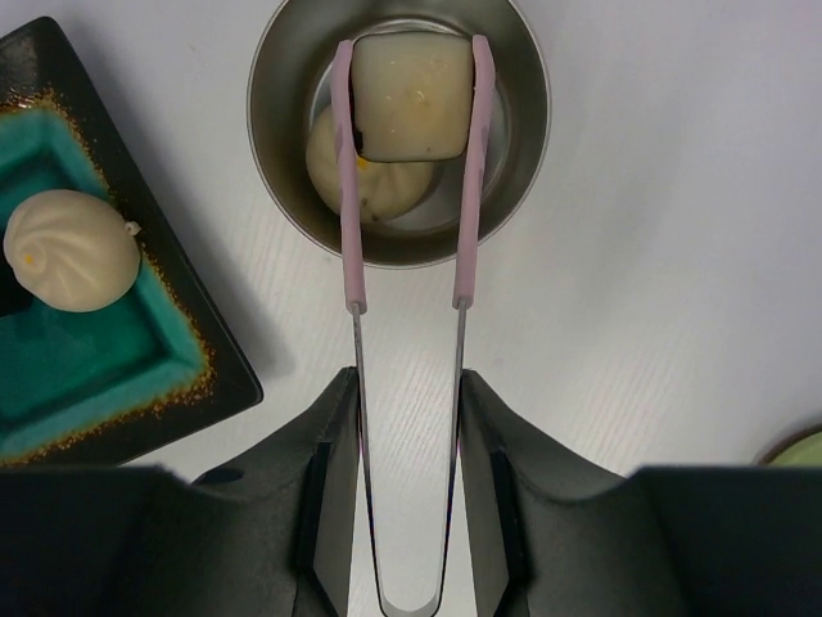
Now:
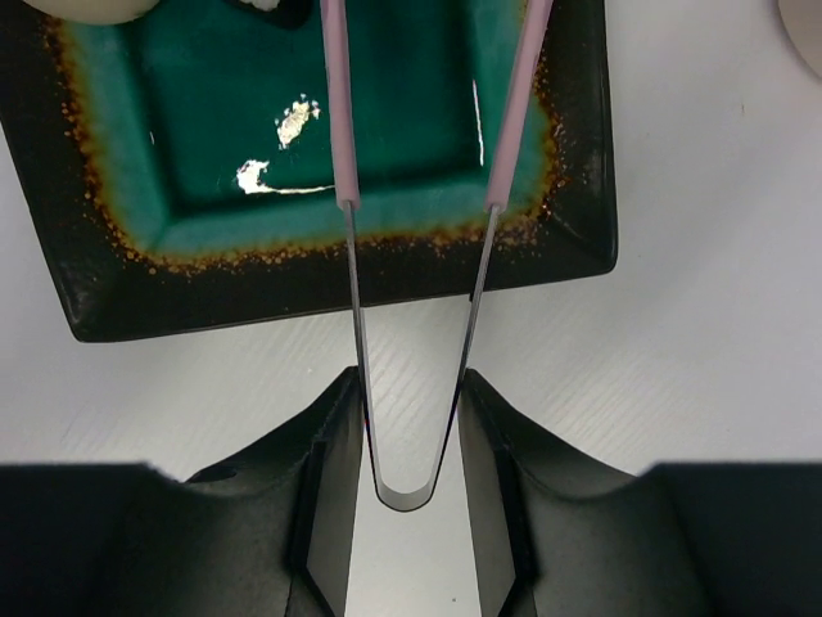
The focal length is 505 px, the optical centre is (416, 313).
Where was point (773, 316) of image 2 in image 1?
[420, 385]
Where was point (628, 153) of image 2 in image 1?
[268, 309]
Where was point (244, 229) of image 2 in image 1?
[44, 430]
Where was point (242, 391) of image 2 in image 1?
hidden
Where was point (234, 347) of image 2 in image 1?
hidden
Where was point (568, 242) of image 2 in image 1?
[230, 388]
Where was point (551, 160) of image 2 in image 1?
[201, 340]
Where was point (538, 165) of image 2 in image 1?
[196, 345]
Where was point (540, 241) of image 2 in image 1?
[214, 392]
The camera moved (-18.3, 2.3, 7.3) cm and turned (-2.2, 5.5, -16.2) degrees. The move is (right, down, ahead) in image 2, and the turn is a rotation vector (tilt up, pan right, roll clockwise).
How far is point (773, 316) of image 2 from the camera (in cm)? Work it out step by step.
Same point in image 1: (420, 385)
Lens distortion: small
With the camera's turn undone = (420, 385) rotated by (2.2, -5.5, 16.2) degrees = (355, 357)
Parallax in x = 355 - 773 = -418 px
Pixels from centre = 355 - 416 = -61 px
Depth = (focal length * move right - pixels from centre * move ahead) / parallax = (505 * (-18.3) - (-61) * 7.3) / (-418) = (-9241.5 - (-445.3)) / (-418) = -8796.2 / (-418) = 21.0 cm
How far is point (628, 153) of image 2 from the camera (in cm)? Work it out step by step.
Same point in image 1: (268, 309)
Lens distortion: small
With the camera's turn undone = (268, 309) rotated by (2.2, -5.5, 16.2) degrees = (224, 240)
Parallax in x = 224 - 628 = -404 px
Pixels from centre = 224 - 416 = -192 px
Depth = (focal length * move right - pixels from centre * move ahead) / parallax = (505 * (-18.3) - (-192) * 7.3) / (-404) = (-9241.5 - (-1401.6)) / (-404) = -7839.9 / (-404) = 19.4 cm
